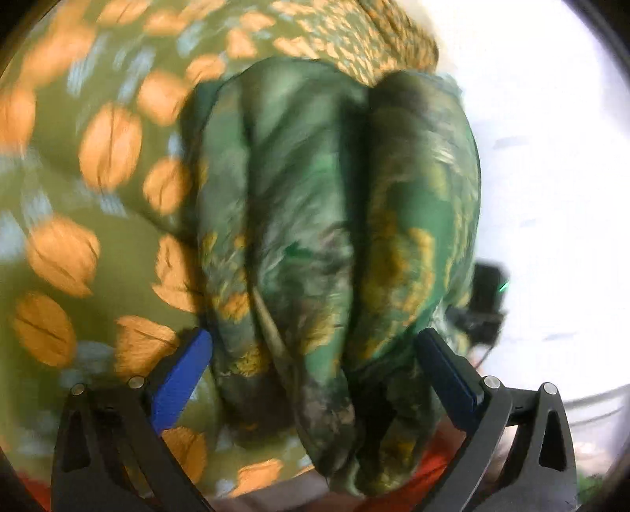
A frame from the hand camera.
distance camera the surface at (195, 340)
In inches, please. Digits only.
3.5
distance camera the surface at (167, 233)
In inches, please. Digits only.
4.2
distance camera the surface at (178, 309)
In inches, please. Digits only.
3.9
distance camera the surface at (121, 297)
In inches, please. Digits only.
3.0
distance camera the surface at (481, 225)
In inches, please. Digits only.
57.0
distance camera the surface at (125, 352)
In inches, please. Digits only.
2.8
